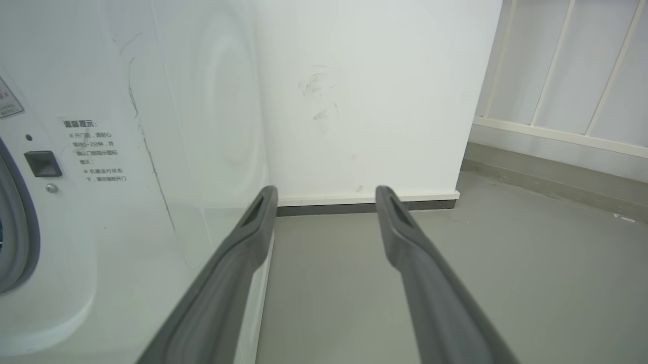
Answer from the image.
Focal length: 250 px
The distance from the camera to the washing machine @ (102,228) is 20.0 cm.
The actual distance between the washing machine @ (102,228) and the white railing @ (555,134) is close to 170.2 cm.
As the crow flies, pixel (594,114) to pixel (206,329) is 172.6 cm.
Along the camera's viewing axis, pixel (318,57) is 72.3 cm out.
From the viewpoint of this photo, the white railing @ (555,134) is 119.7 cm away.
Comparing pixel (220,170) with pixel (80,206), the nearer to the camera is pixel (80,206).
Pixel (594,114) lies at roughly 110.7 cm from the camera.
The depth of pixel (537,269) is 70.1 cm.
